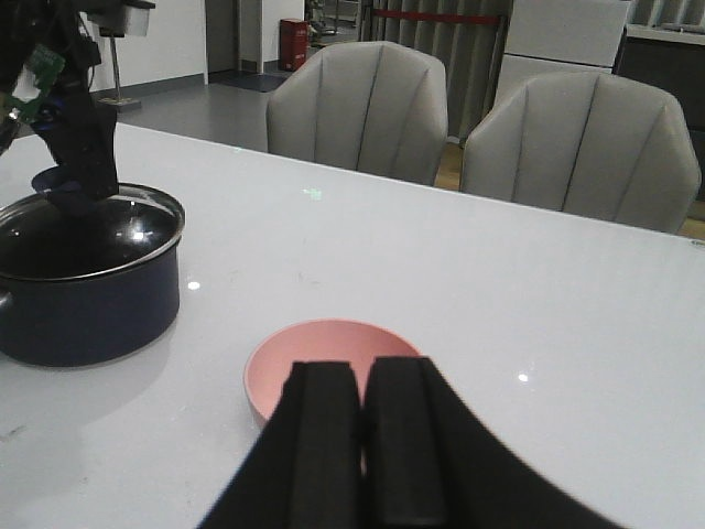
Report the depth value at the pot at pixel (89, 310).
1) 197 mm 2) 90 mm 3) 430 mm
Answer:
3) 430 mm
1100 mm — is the pink bowl at pixel (321, 351) closer than that to the camera?
1) Yes 2) No
Answer:
1) Yes
What's the distance from my viewpoint to the surface at (553, 79)?
1) 587 mm 2) 1264 mm
Answer:
2) 1264 mm
